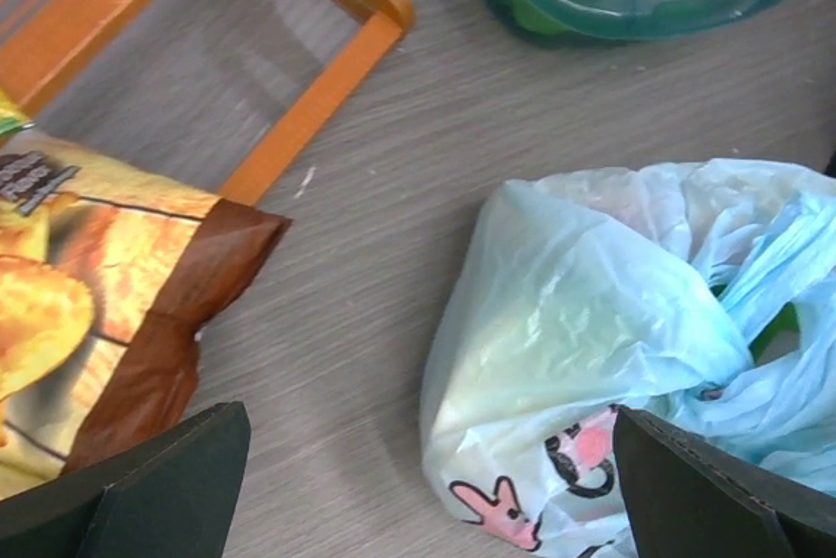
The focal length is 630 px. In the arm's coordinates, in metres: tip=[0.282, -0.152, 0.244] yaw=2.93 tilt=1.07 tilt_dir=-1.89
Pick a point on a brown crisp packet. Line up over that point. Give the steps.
Brown crisp packet: pixel (40, 321)
Where the gripper would land: (353, 441)
Error right in the picture ≈ -0.141 m
Error up in the picture ≈ 0.046 m
Picture right, in the arm's axes = (cos(yaw), sin(yaw)) = (cos(2.93), sin(2.93)) = (-0.978, 0.210)
Picture up, in the arm's axes = (-sin(yaw), cos(yaw)) = (-0.210, -0.978)
Move = error right × picture right + error up × picture up = -0.141 × (-0.978, 0.210) + 0.046 × (-0.210, -0.978) = (0.128, -0.075) m
New position = tip + move = (0.282, -0.152) + (0.128, -0.075) = (0.410, -0.227) m
Length of the move = √(0.128² + (-0.075)²) = 0.148 m
Lined up to begin with (within 0.02 m)? 0.148 ≥ 0.02, so no
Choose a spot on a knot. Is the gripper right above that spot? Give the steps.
Knot: pixel (731, 369)
Where the gripper would land: (353, 441)
Error right in the picture ≈ 0.155 m
Error up in the picture ≈ 0.029 m
Picture right, in the arm's axes = (cos(yaw), sin(yaw)) = (cos(2.93), sin(2.93)) = (-0.978, 0.210)
Picture up, in the arm's axes = (-sin(yaw), cos(yaw)) = (-0.210, -0.978)
Move = error right × picture right + error up × picture up = 0.155 × (-0.978, 0.210) + 0.029 × (-0.210, -0.978) = (-0.158, 0.004) m
New position = tip + move = (0.282, -0.152) + (-0.158, 0.004) = (0.124, -0.148) m
Length of the move = √((-0.158)² + 0.004²) = 0.158 m
Lined up (within 0.02 m)? 0.158 ≥ 0.02, so no
